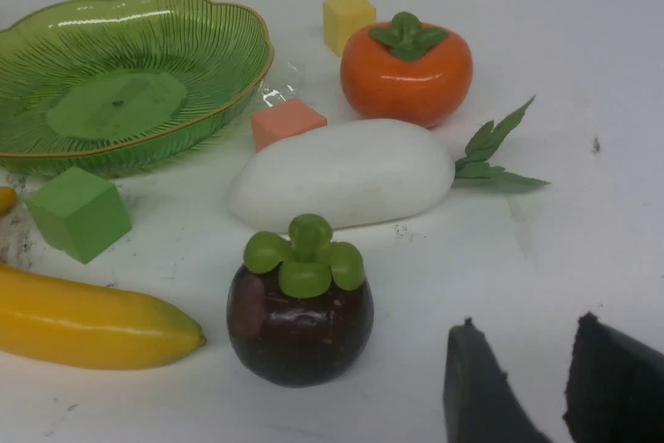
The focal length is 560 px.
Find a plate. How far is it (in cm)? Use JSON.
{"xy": [97, 88], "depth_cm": 45.3}
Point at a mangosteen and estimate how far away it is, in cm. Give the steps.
Location: (299, 299)
Endpoints: (281, 236), (317, 384)
Size in the image = √((317 - 281)² + (384 - 236)²) = 152 px
Real size ≈ 6.3 cm
Depth = focal length × real size / size in the image = 560 × 6.3 / 152 = 23.2 cm
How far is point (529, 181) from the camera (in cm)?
32.9
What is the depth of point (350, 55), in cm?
37.5
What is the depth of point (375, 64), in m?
0.359
